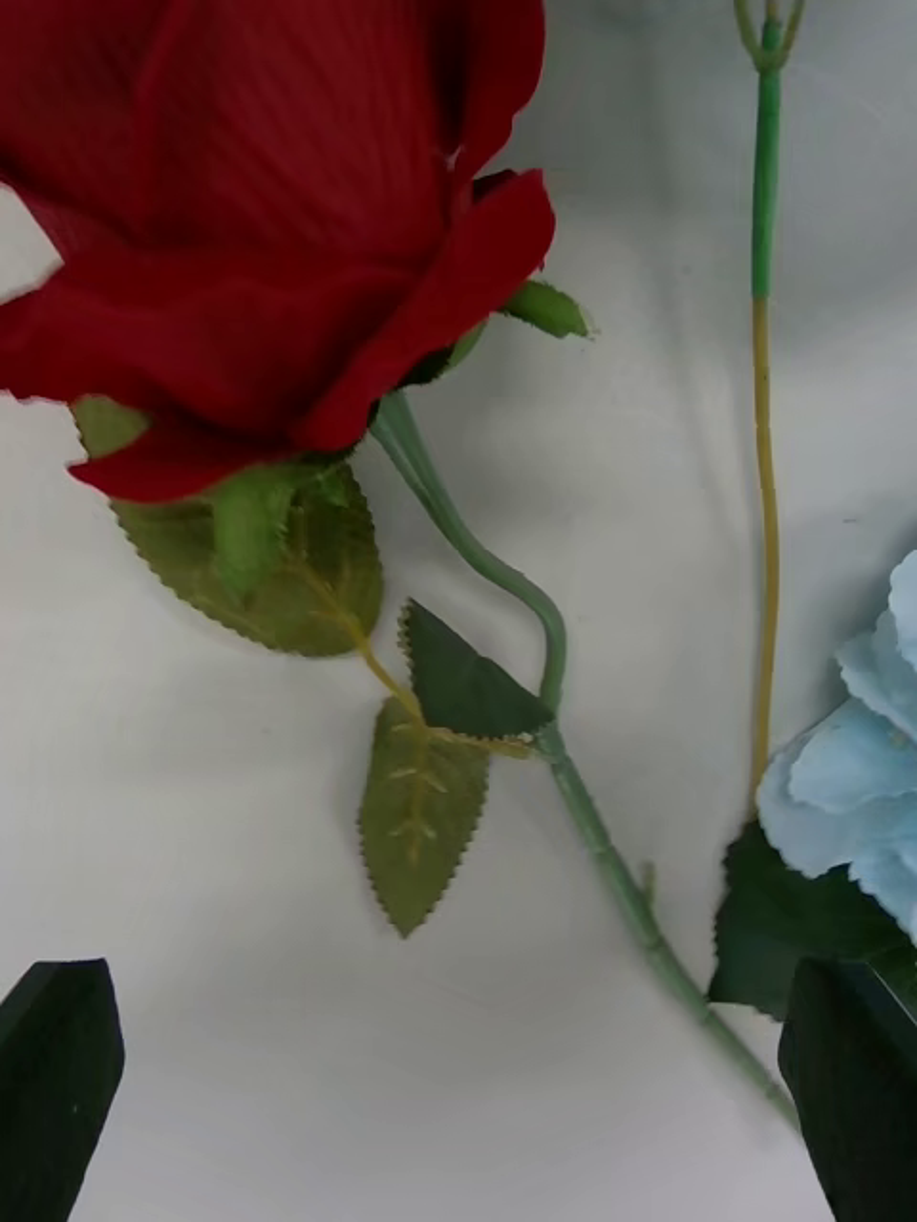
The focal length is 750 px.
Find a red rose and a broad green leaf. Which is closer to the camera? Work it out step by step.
Red rose: pixel (234, 231), depth: about 8.2 cm
Broad green leaf: pixel (419, 808), depth: about 17.2 cm
Compare the depths: 8.2 < 17.2
Closer to the camera: red rose
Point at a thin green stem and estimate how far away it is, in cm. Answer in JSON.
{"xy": [396, 430], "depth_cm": 14.6}
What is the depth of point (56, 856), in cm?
15.8
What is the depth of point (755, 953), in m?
0.195
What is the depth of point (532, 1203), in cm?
20.8
